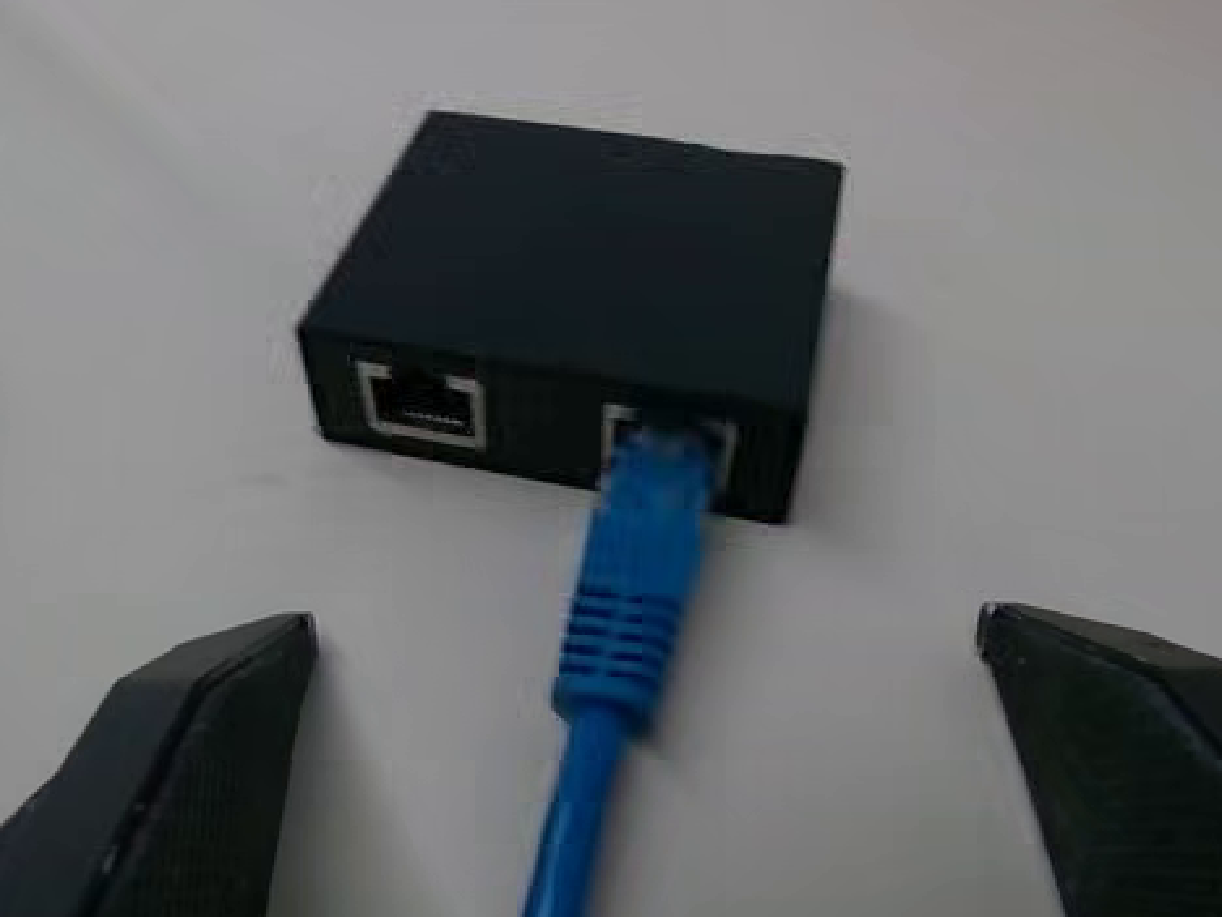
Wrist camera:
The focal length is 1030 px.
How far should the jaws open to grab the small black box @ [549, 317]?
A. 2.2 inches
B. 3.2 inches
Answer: A. 2.2 inches
